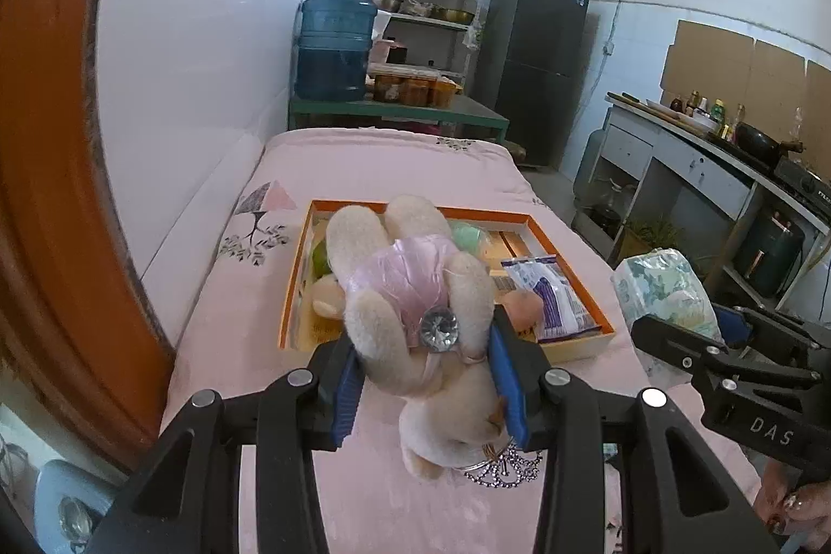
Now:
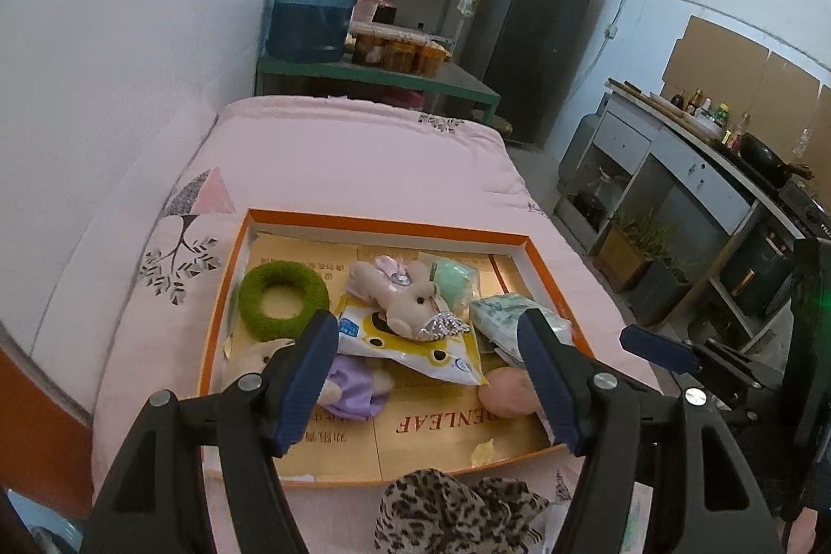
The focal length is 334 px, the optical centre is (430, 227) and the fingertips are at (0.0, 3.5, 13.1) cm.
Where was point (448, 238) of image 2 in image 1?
[466, 218]
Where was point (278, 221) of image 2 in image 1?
[336, 209]
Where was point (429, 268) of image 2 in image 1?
[450, 229]
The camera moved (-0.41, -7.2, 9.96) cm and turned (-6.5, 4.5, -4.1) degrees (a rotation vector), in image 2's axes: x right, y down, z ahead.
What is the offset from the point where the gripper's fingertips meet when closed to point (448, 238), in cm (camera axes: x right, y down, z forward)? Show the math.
Same point in image 1: (466, 218)
Lens distortion: small
Corrected for the turn = (466, 218) rotated by (6.5, -4.5, 4.1) degrees = (442, 182)
Disparity in y = 182 - 238 = -56 px
Pixels from centre = 182 - 227 = -45 px
Depth = (focal length * move down - pixels from centre * move ahead) / disparity = (334 * (-7.2) - (-45) * 9.96) / (-56) = (-2404.8 - (-448.2)) / (-56) = -1956.6 / (-56) = 34.9 cm
Right of the camera = (x - centre x) * depth / focal length = (448 - 430) * 34.9 / 334 = 1.9 cm
Down from the camera = (y - centre y) * depth / focal length = (238 - 227) * 34.9 / 334 = 1.1 cm
Offset = (right, down, depth) - fingertips = (1.9, 1.1, 34.9) - (0.0, 3.5, 13.1) = (1.9, -2.4, 21.8) cm
Would closing now pinch that exact spot? no
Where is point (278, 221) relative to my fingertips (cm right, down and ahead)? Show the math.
Same point in image 1: (336, 209)
Lens distortion: small
Corrected for the turn = (336, 209) rotated by (6.5, -4.5, 4.1) degrees = (308, 162)
Disparity in y = 162 - 221 = -59 px
Pixels from centre = 162 - 227 = -65 px
Depth = (focal length * move down - pixels from centre * move ahead) / disparity = (334 * (-7.2) - (-65) * 9.96) / (-59) = (-2404.8 - (-647.4)) / (-59) = -1757.4 / (-59) = 29.8 cm
Right of the camera ~ -14.5 cm
Down from the camera ~ -0.5 cm
Offset = (right, down, depth) - fingertips = (-14.5, -0.5, 29.8) - (0.0, 3.5, 13.1) = (-14.5, -4.0, 16.7) cm
Would closing now pinch that exact spot? no
